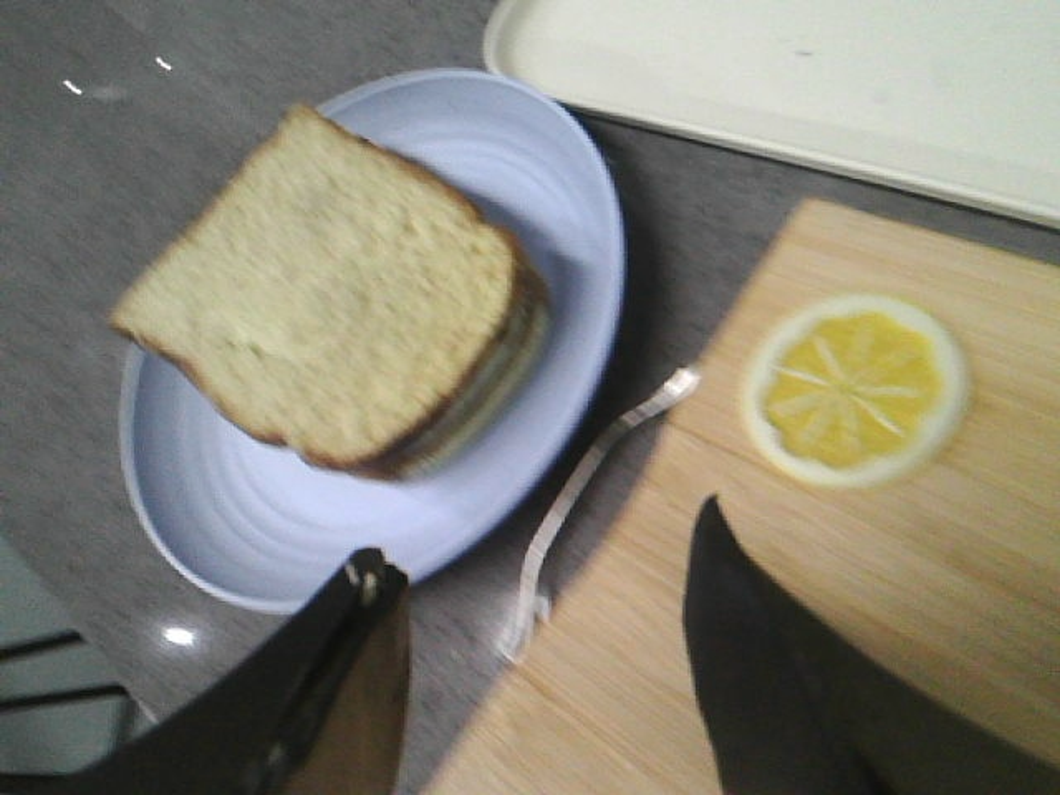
For the lemon slice, the width is 5.8 centimeters.
The lemon slice seen at [855, 393] and the top bread seen at [343, 305] are 16.4 centimeters apart.
Measured from the camera, the closer of the lemon slice and the top bread is the lemon slice.
The white tray seen at [915, 95] appears at a camera distance of 26.6 centimeters.
